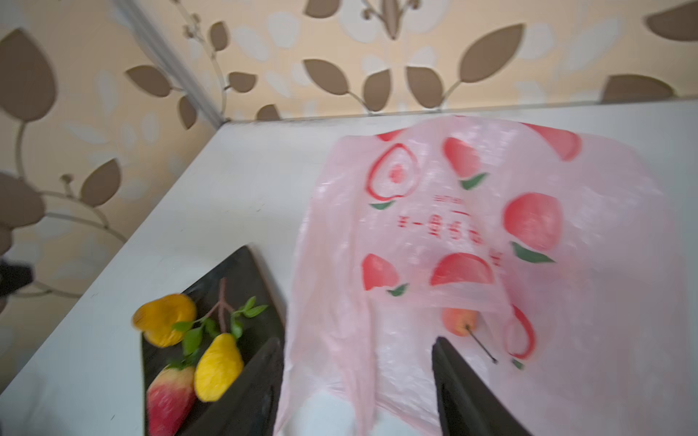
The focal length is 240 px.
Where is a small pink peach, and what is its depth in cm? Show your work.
Pixel: (459, 320)
Endpoints: (442, 320), (476, 324)
Size in the image = sqrt((476 - 442)^2 + (324 - 320)^2) = 34 px
Real size: about 3.6 cm
Distance = focal length * real size / size in the image = 240 * 3.6 / 34 = 25.4 cm
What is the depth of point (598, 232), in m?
0.210
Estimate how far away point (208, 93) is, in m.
0.726
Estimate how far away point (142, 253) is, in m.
0.517
